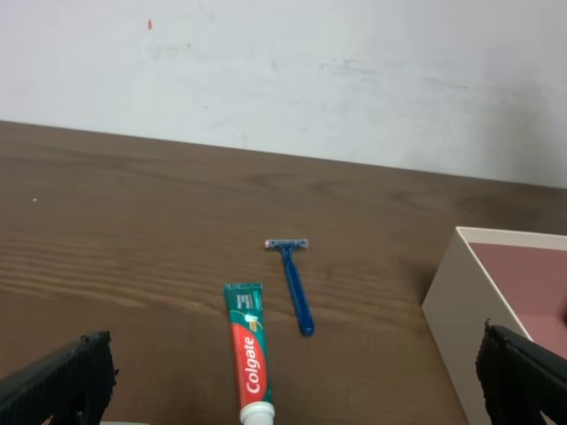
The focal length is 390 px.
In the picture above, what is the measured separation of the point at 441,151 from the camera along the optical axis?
610 millimetres

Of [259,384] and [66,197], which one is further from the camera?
[66,197]

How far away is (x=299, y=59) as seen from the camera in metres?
0.543

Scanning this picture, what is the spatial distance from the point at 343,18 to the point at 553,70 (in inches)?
12.28

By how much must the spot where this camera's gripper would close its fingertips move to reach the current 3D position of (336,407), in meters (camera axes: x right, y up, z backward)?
(0.036, -0.100, -0.166)

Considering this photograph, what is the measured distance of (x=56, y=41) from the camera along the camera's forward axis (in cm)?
54.2

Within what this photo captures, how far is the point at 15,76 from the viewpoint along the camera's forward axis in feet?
1.870

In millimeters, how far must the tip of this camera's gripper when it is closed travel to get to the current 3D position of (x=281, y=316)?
237

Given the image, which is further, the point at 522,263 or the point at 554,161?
the point at 554,161

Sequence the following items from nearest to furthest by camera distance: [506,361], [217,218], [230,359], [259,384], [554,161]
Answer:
[506,361], [259,384], [230,359], [217,218], [554,161]

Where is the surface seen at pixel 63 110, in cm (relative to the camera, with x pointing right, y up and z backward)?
(-34.1, 15.8, -59.5)

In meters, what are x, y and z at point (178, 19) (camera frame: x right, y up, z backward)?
(-0.142, 0.262, -0.521)

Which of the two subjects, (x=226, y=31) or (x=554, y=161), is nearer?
(x=226, y=31)

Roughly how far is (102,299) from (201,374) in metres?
0.114

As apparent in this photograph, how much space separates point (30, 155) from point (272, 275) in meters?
0.395

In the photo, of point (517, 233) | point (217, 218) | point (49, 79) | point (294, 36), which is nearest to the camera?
point (517, 233)

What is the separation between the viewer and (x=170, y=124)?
1.973ft

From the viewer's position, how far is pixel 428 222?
488 millimetres

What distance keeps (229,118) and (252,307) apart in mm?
363

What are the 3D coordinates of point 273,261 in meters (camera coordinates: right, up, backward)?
(-0.010, -0.050, -0.389)

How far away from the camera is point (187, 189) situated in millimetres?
491

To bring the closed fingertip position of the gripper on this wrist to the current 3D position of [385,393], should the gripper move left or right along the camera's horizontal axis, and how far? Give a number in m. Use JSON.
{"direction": "right", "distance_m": 0.073}

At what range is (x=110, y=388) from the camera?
9.6cm

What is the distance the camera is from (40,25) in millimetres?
530

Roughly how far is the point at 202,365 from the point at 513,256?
267 mm

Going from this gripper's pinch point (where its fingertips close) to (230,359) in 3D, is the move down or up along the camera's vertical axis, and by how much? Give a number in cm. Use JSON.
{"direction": "down", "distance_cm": 7.6}

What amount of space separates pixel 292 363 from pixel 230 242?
157 mm
